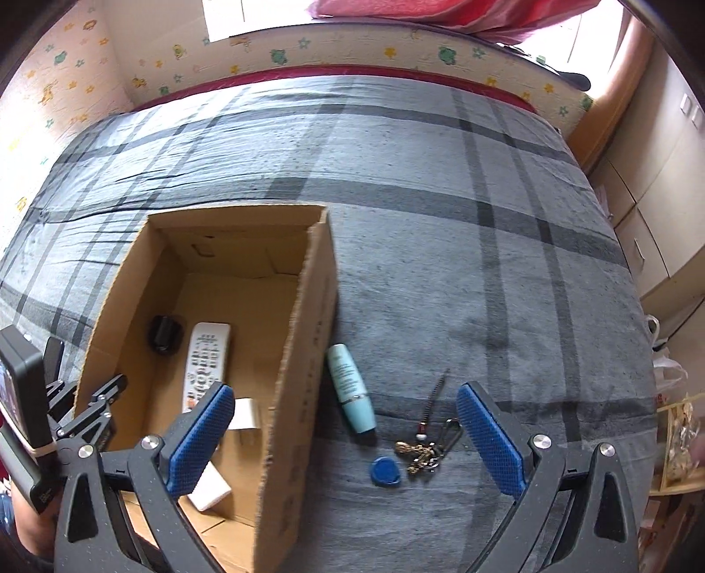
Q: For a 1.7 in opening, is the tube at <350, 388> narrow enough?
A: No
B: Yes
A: B
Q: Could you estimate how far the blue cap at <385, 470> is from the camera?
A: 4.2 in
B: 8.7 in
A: B
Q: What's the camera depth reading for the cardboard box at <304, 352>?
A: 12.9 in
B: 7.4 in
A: B
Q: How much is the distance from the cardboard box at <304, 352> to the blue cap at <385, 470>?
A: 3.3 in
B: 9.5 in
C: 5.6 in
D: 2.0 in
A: C
